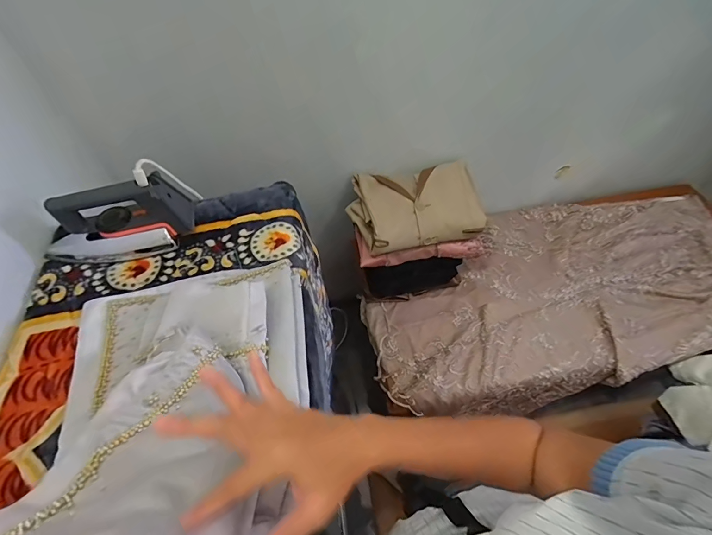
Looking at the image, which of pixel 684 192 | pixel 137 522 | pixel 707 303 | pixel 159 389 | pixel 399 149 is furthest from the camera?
pixel 684 192

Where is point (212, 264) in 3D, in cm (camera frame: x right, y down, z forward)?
(-21.9, -0.4, 55.1)

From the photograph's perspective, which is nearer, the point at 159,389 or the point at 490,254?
the point at 159,389

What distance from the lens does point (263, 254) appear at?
55.8 cm

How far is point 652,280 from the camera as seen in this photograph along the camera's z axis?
1.010 m

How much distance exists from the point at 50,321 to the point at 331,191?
0.655 meters

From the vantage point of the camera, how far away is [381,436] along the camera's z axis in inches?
11.96

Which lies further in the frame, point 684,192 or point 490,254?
point 684,192

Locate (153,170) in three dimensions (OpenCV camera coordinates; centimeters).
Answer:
(-30.0, -14.3, 53.4)

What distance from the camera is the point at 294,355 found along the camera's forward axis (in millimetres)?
441

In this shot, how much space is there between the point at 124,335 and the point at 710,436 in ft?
4.106

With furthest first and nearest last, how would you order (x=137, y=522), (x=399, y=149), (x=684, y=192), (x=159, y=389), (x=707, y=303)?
(x=684, y=192) > (x=707, y=303) > (x=399, y=149) > (x=159, y=389) > (x=137, y=522)

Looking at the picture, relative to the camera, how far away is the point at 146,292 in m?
0.500

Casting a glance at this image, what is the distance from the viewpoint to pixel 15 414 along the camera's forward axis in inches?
17.03

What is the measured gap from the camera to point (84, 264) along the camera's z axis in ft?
1.865

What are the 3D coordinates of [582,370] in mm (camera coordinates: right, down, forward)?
(563, 256, 898)

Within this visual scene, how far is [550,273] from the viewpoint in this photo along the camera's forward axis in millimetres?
1043

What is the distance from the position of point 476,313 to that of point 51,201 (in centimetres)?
92.1

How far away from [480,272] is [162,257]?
833mm

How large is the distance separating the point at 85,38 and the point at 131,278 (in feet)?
2.254

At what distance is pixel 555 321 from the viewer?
95.5 centimetres

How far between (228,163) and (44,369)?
64.2cm
